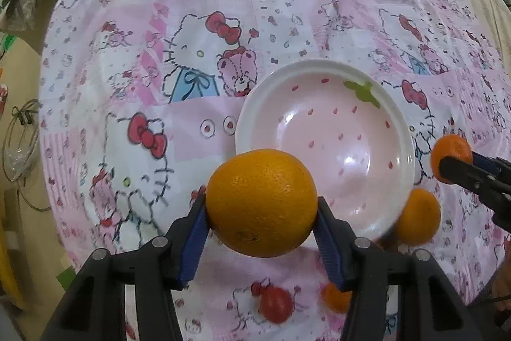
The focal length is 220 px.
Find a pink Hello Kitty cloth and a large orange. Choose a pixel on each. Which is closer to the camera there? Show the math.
Pink Hello Kitty cloth: at (175, 16), depth ≈ 23.7 cm
Large orange: at (262, 201), depth ≈ 9.1 cm
Compare the depths: 9.1 < 23.7
Closer: large orange
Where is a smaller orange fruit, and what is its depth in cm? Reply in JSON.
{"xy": [418, 221], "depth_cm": 16.9}
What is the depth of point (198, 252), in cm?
8.6
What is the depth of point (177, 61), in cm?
21.5
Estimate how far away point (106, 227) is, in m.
0.159
